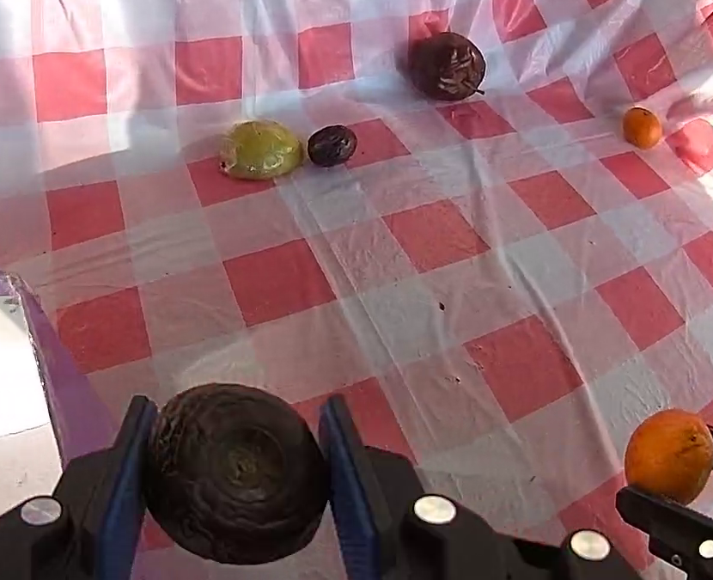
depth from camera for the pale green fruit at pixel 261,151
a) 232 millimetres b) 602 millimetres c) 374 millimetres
c)
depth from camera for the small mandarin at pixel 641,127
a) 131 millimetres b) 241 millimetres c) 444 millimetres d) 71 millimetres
c)
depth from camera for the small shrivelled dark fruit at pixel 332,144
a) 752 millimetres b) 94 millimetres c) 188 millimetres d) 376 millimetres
d)
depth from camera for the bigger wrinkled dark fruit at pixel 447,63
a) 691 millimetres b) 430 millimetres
b)
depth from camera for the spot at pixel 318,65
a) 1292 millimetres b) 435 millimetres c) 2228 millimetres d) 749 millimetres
b)
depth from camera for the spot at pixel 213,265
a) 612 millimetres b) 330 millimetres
b)
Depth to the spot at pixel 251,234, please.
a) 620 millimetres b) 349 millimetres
b)
